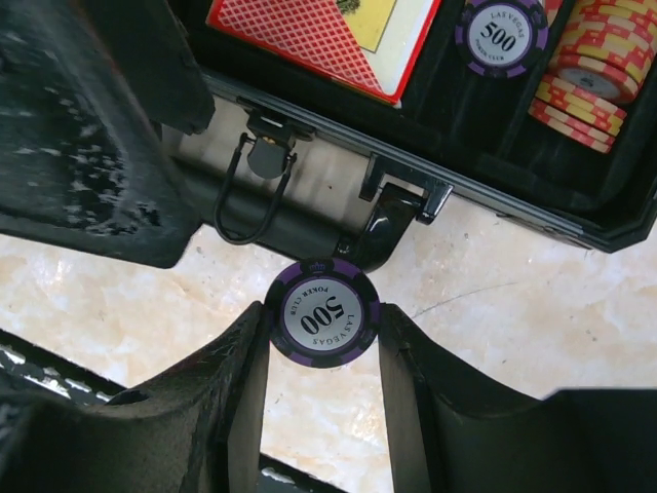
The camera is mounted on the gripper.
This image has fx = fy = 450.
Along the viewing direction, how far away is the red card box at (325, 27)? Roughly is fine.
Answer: The red card box at (325, 27) sits about 8 inches away.
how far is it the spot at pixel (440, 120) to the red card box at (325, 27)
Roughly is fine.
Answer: Somewhere around 3 inches.
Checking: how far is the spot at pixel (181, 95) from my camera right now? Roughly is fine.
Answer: Estimated at 5 inches.
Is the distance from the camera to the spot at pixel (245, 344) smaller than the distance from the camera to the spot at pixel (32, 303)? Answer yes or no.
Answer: Yes.
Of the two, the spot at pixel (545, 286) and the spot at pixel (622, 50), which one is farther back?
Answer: Probably the spot at pixel (545, 286).
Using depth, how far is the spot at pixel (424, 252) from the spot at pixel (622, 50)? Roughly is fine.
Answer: Somewhere around 5 inches.
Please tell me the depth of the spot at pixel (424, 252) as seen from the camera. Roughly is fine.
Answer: Depth: 9 inches.
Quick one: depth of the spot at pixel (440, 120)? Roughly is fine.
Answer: Around 8 inches.
